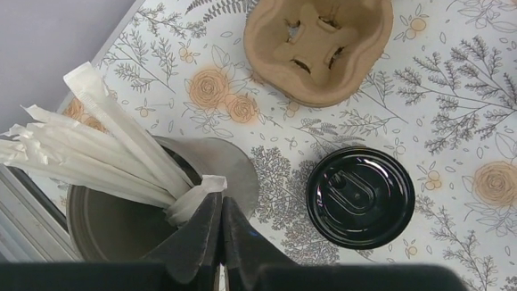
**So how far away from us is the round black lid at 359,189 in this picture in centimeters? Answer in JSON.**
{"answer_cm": 31.2}

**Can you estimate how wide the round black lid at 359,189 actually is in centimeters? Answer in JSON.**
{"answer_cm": 8.7}

